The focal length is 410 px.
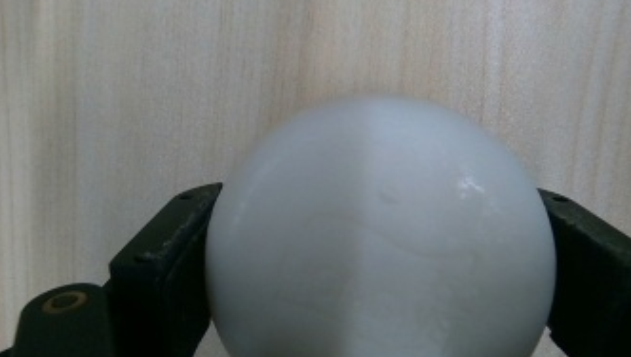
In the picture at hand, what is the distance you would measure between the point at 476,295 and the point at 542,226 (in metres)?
0.018

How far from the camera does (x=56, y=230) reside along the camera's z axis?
0.367 ft

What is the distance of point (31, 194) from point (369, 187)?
96 mm

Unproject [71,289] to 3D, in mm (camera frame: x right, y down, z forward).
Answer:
(-40, 18, 69)

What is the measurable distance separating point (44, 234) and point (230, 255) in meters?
0.071

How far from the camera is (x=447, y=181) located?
0.217ft

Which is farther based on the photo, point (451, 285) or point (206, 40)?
point (206, 40)

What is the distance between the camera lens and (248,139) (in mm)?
107

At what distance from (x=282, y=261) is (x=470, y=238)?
0.031 meters

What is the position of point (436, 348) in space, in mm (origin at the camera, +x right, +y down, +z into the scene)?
(20, 27, 65)

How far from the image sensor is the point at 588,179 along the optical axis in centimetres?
10.2

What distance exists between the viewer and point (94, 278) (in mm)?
112

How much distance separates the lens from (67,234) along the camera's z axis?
0.112 meters

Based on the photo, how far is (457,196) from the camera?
66 mm

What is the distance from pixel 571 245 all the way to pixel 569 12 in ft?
0.200

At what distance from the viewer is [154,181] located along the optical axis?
0.109 meters

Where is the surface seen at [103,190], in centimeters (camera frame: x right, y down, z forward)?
(-5.6, 0.3, 11.0)

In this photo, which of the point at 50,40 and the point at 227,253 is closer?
the point at 227,253

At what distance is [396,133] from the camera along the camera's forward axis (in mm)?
68

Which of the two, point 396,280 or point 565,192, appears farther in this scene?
point 565,192

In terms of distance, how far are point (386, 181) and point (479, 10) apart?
62 millimetres
